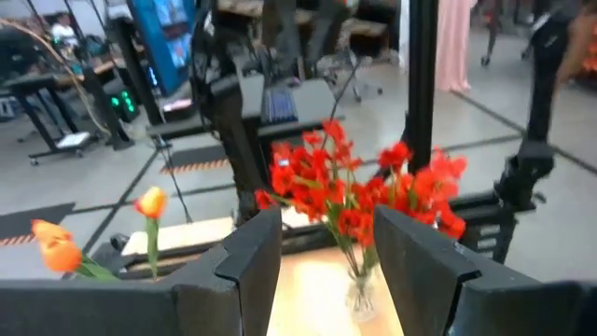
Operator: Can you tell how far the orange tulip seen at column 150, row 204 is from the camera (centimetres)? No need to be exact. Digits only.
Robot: 41
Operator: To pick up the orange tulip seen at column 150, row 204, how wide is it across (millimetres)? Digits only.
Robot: 41
